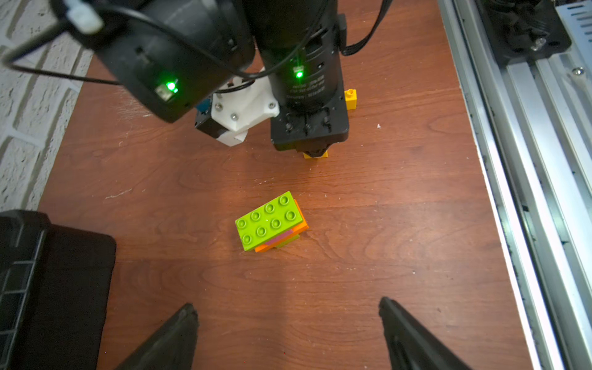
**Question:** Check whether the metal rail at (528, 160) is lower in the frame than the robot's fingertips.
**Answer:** no

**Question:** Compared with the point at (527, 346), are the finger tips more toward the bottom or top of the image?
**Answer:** top

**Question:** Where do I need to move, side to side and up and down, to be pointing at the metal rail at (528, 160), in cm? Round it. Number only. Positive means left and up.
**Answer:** (-26, +1)

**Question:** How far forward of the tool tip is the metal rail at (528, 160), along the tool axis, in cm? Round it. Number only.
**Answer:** 16

